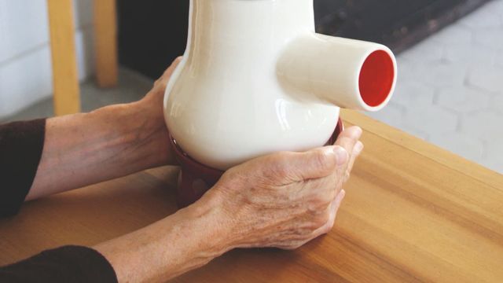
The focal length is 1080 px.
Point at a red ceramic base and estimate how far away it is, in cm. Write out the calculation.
Position in the image: (206, 174)
Opposite edges: (179, 182), (343, 129)
Apparent size = √((343 - 179)² + (182 - 129)²) = 172 px
Physical size ≈ 18.8 cm
Depth = focal length · physical size / apparent size = 1080 · 18.8 / 172 = 118.0 cm
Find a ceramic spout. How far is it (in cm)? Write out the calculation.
Position in the image: (339, 71)
Opposite edges: (280, 59), (394, 82)
Apparent size = √((394 - 280)² + (82 - 59)²) = 116 px
Physical size ≈ 11.5 cm
Depth = focal length · physical size / apparent size = 1080 · 11.5 / 116 = 107.1 cm
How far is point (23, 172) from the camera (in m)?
1.203
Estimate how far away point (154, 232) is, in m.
1.099
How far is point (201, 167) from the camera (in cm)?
115.4
